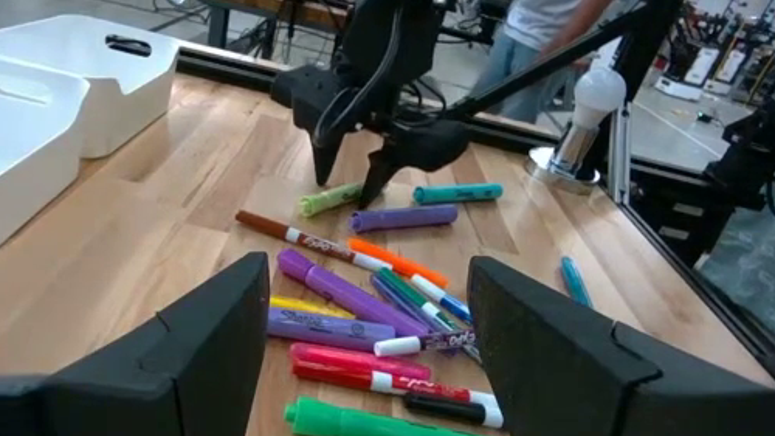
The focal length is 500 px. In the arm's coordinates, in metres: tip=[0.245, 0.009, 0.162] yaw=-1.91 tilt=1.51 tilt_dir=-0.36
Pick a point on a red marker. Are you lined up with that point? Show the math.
Red marker: at (380, 382)
Spot straight below the gripper: below the image
Error right in the image ~ 0.050 m
Error up in the image ~ 0.129 m
Image right, in the arm's axes = (cos(yaw), sin(yaw)) = (cos(-1.91), sin(-1.91)) = (-0.333, -0.943)
Image up, in the arm's axes = (-sin(yaw), cos(yaw)) = (0.943, -0.333)
Move = error right * image right + error up * image up = 0.050 * (-0.333, -0.943) + 0.129 * (0.943, -0.333) = (0.105, -0.090) m
New position = tip + move = (0.245, 0.009) + (0.105, -0.090) = (0.350, -0.081) m
Length of the move = sqrt(0.105**2 + (-0.090)**2) = 0.138 m
Lined up (within 0.02 m)? 0.138 >= 0.02, so no
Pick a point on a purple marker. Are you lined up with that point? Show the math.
Purple marker: at (324, 283)
Spot straight below the gripper: below the image
Error right in the image ~ 0.015 m
Error up in the image ~ 0.211 m
Image right, in the arm's axes = (cos(yaw), sin(yaw)) = (cos(-1.91), sin(-1.91)) = (-0.333, -0.943)
Image up, in the arm's axes = (-sin(yaw), cos(yaw)) = (0.943, -0.333)
Move = error right * image right + error up * image up = 0.015 * (-0.333, -0.943) + 0.211 * (0.943, -0.333) = (0.194, -0.084) m
New position = tip + move = (0.245, 0.009) + (0.194, -0.084) = (0.439, -0.075) m
Length of the move = sqrt(0.194**2 + (-0.084)**2) = 0.211 m
Lined up (within 0.02 m)? 0.211 >= 0.02, so no
